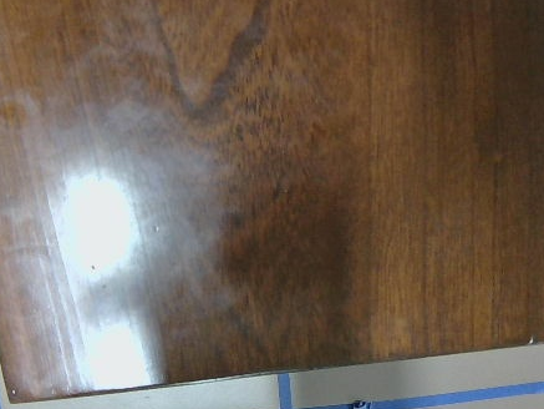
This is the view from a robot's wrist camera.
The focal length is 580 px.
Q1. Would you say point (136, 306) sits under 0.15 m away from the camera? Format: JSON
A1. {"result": false}

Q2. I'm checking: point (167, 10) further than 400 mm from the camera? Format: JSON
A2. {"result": false}

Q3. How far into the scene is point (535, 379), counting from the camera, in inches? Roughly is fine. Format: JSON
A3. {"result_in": 19}

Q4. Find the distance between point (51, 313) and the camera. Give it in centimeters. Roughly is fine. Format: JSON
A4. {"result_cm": 24}

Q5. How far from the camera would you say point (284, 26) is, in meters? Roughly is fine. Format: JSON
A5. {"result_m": 0.23}

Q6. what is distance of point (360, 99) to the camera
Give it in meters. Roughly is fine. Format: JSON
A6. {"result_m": 0.24}

